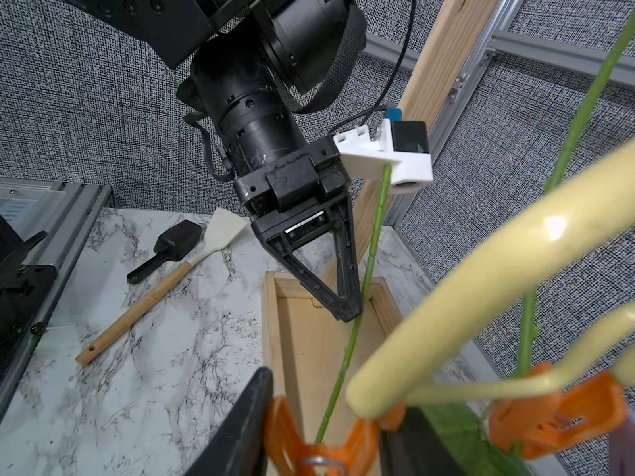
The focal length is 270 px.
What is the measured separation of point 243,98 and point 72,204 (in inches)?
21.22

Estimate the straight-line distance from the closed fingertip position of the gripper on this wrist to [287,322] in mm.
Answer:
380

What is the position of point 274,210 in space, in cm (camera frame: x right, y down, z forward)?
(-2.8, -1.8, 17.7)

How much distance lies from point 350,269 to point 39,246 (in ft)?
1.747

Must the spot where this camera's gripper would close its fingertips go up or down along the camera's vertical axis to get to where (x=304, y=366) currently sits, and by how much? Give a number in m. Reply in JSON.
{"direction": "down", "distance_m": 0.135}

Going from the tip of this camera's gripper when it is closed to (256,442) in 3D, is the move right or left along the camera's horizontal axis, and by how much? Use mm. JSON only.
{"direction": "left", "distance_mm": 19}

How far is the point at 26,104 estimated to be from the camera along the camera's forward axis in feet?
1.518

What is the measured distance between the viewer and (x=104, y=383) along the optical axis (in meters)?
0.331

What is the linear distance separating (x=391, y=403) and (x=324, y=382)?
0.386 meters

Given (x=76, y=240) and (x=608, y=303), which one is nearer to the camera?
(x=608, y=303)

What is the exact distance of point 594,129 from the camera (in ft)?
1.394

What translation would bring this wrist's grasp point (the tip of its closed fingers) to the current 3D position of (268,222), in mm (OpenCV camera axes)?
(-34, -58, 73)

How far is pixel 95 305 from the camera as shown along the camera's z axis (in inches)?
15.53

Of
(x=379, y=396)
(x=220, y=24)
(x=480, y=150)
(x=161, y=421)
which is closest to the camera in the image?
(x=379, y=396)

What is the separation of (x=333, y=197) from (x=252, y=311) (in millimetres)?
345

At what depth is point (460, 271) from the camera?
0.047 meters

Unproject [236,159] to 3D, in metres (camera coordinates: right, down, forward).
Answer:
(-0.056, -0.051, 0.185)

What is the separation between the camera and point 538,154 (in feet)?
1.642

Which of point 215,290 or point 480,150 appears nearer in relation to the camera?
point 215,290

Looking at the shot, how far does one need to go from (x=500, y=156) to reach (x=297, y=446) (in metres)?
0.674

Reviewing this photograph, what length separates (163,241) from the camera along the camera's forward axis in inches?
18.89

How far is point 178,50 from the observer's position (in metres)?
0.157

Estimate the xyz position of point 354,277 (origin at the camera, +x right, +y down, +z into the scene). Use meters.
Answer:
(0.025, 0.024, 0.179)

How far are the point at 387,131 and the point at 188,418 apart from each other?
370mm

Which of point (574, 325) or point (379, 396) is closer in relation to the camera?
point (379, 396)

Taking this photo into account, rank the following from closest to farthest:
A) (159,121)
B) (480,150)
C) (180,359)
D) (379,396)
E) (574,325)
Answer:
(379,396) < (180,359) < (574,325) < (159,121) < (480,150)

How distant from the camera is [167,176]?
60.1 cm
